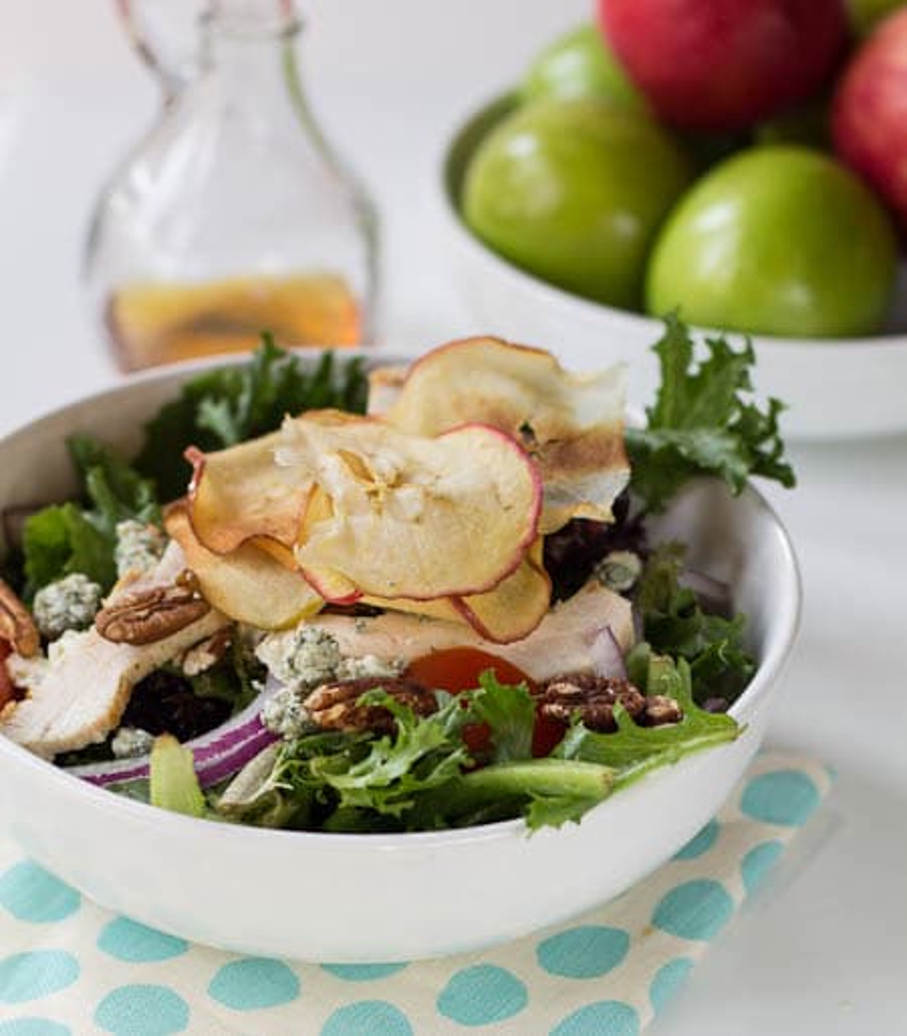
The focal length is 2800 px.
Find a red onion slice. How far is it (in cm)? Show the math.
Pixel: (204, 750)
Endpoints: (67, 772), (267, 728)
Size in the image = √((267 − 67)² + (772 − 728)²) = 205 px
Physical size ≈ 4.5 cm
Distance = focal length × physical size / size in the image = 2800 × 4.5 / 205 = 61.5 cm
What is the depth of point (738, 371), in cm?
70.5
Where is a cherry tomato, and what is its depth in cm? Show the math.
Pixel: (466, 678)
Endpoints: (424, 656), (555, 744)
Size in the image = √((555 − 424)² + (744 − 656)²) = 158 px
Physical size ≈ 3.6 cm
Distance = focal length × physical size / size in the image = 2800 × 3.6 / 158 = 63.8 cm
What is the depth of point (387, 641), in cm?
63.1
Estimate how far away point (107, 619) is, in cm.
64.1
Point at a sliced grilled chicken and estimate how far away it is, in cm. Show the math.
Pixel: (525, 654)
Endpoints: (271, 637), (629, 629)
Size in the image = √((629 − 271)² + (637 − 629)²) = 358 px
Physical size ≈ 8.2 cm
Distance = focal length × physical size / size in the image = 2800 × 8.2 / 358 = 64.1 cm
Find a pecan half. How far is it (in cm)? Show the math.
Pixel: (603, 702)
Endpoints: (541, 696), (682, 712)
Size in the image = √((682 − 541)² + (712 − 696)²) = 142 px
Physical size ≈ 3.1 cm
Distance = focal length × physical size / size in the image = 2800 × 3.1 / 142 = 61.1 cm
